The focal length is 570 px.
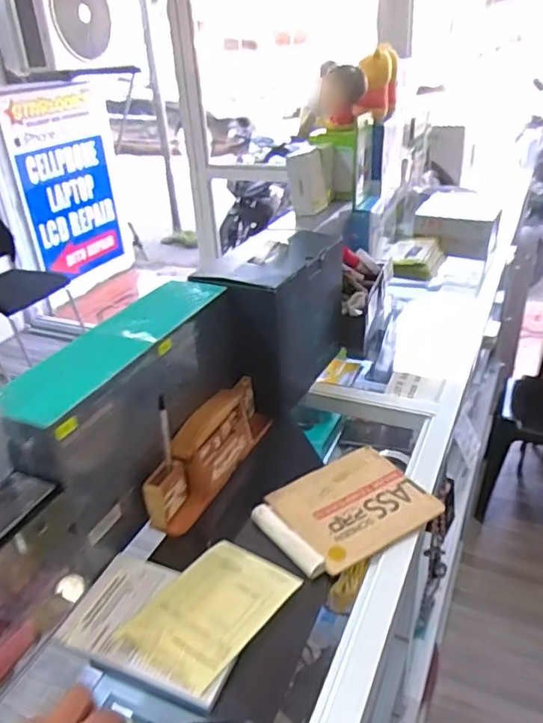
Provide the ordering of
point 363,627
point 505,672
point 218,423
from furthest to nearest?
point 505,672 → point 218,423 → point 363,627

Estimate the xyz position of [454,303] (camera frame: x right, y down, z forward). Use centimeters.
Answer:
(57.3, -18.2, 179.3)

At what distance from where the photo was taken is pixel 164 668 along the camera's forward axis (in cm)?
49.0

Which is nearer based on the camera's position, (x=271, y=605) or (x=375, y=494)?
(x=271, y=605)

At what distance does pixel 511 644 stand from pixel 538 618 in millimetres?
127

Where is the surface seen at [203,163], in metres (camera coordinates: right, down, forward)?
(-0.285, -0.828, 2.386)

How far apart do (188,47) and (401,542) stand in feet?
7.100

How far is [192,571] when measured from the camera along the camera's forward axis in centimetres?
57.7

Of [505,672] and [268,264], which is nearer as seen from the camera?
[268,264]

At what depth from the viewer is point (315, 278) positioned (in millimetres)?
798

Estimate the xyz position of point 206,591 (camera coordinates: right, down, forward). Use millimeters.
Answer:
(-64, 224, 557)

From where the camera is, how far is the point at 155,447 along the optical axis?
2.102 feet

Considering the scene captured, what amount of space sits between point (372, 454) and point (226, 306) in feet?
0.864

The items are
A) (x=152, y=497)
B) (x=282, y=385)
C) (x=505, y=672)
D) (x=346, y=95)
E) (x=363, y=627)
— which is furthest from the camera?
(x=505, y=672)

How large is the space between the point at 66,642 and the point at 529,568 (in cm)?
170.7

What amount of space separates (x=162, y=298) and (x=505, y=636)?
1549mm

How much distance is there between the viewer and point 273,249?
82.3 centimetres

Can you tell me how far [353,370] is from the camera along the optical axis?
134.7 centimetres

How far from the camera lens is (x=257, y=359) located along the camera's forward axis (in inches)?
30.91

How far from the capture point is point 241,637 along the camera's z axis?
50.7 centimetres

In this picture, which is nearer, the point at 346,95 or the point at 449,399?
the point at 449,399

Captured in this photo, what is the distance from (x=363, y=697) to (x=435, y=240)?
39.89 inches

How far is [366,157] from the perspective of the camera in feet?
3.535
